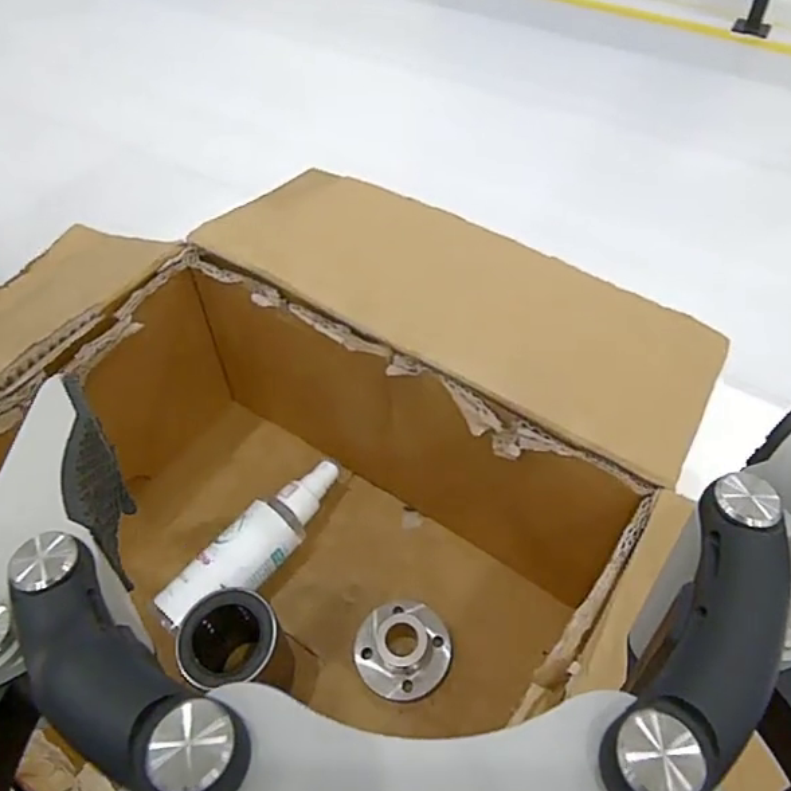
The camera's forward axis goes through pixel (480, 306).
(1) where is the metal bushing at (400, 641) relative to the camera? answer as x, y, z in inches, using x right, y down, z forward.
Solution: (-0.9, 7.5, 15.1)
